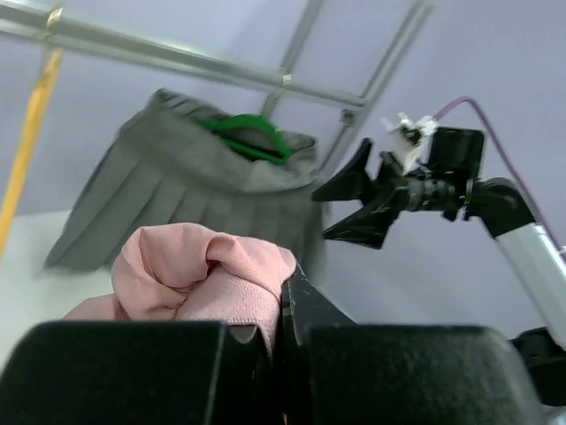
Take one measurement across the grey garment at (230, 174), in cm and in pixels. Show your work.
Physical size ≈ 40.8 cm
Edges: (87, 181), (316, 171)
Size in pixels = sqrt((316 - 87)^2 + (181 - 171)^2) = 229 px
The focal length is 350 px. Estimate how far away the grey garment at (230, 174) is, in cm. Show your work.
Distance from the camera = focal length * physical size / size in pixels = 350 * 40.8 / 229 = 62.4 cm
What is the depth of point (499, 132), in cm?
72.4
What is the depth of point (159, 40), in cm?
37.8
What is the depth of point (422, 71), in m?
0.79
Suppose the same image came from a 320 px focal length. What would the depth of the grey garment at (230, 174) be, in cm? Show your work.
Distance from the camera = focal length * physical size / size in pixels = 320 * 40.8 / 229 = 57.0 cm
